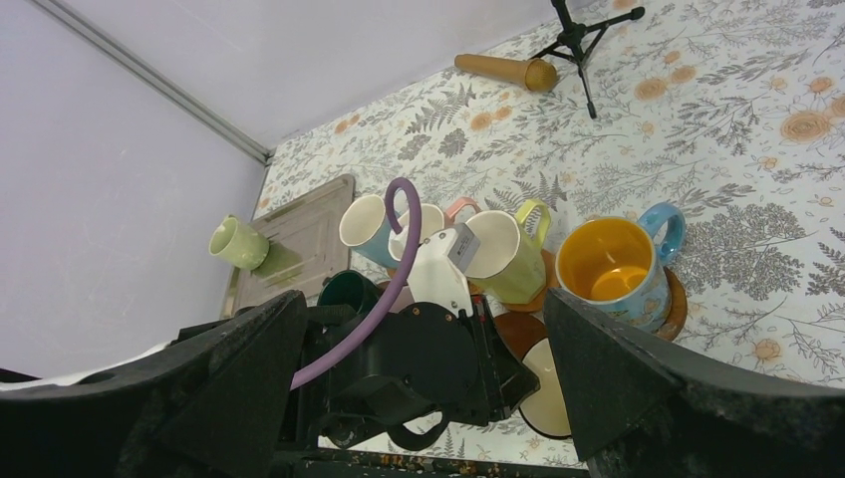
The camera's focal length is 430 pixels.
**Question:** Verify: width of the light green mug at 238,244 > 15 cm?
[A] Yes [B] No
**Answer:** B

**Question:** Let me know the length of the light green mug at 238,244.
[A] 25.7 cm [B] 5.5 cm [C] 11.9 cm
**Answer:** C

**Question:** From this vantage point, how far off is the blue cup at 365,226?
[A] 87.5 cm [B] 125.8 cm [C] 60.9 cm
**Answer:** C

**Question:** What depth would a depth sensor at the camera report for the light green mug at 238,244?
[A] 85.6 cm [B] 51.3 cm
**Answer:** A

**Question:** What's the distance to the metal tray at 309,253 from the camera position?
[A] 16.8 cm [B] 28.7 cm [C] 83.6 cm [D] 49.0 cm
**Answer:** C

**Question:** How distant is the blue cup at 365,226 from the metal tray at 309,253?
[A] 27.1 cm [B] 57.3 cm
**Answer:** A

